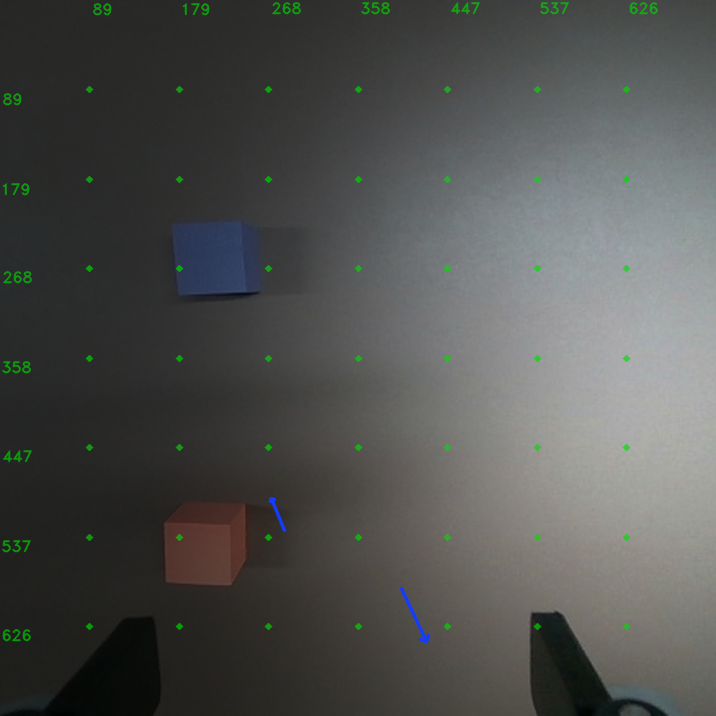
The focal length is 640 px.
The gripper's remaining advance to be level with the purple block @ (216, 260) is 39.1 centimetres.
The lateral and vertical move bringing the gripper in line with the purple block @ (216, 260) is 13.0 centimetres left and 12.9 centimetres up.
